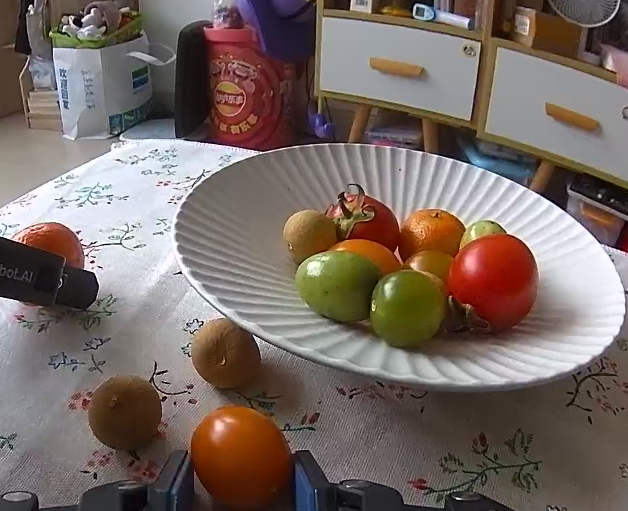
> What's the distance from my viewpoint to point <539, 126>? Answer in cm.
~98.7 cm
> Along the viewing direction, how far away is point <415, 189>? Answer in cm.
~30.0 cm
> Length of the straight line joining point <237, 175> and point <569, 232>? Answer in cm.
~18.2 cm
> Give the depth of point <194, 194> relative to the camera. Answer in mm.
~239 mm
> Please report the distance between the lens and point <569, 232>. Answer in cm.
~24.9 cm
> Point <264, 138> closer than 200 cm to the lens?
Yes
